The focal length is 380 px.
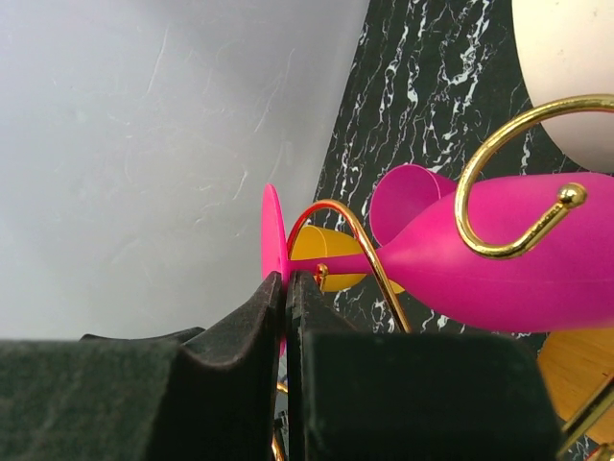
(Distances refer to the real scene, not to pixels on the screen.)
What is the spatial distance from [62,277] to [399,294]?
20.64 inches

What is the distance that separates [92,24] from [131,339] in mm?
511

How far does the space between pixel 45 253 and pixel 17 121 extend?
7.60 inches

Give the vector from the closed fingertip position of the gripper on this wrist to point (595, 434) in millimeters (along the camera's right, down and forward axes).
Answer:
(259, 158, 178)

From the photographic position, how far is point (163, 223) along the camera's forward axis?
25.50 inches

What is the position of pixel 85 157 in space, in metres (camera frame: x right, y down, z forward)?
(-0.331, -0.113, 0.557)

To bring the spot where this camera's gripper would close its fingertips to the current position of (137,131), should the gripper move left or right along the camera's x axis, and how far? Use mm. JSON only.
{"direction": "left", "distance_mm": 255}

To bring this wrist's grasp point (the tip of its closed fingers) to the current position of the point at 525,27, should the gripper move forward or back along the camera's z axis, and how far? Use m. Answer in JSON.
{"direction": "forward", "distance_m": 0.052}

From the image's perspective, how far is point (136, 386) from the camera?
31mm

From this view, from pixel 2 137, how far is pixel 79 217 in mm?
141

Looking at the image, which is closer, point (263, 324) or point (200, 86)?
point (263, 324)

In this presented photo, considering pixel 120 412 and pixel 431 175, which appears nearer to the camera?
pixel 120 412

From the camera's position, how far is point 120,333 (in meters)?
0.67

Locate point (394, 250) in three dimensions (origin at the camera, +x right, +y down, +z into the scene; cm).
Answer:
(3.6, 0.7, 15.8)

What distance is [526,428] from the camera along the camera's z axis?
0.097 feet

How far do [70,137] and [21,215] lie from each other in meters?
0.13

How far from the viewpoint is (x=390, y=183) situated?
375 millimetres

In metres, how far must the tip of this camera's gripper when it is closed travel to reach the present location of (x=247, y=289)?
0.65

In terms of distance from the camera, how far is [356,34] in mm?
700

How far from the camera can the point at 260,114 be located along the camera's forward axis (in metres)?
0.67

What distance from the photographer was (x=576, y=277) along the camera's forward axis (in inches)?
4.86

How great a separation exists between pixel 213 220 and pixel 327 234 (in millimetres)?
317

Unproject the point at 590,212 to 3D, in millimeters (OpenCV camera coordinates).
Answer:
(94, -7, 124)

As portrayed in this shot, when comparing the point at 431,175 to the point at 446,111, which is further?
the point at 446,111

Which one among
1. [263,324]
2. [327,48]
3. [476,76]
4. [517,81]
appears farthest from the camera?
[327,48]

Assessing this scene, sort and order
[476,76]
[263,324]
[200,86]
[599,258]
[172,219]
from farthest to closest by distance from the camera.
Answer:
[172,219] > [200,86] > [476,76] > [599,258] > [263,324]

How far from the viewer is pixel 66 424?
29 mm
